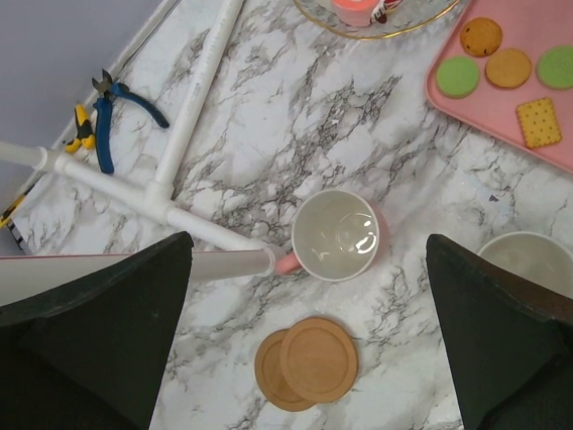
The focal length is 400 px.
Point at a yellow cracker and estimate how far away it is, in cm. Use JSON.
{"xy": [537, 114], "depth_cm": 39.5}
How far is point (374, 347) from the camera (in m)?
0.430
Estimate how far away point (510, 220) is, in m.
0.401
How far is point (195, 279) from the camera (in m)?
0.306
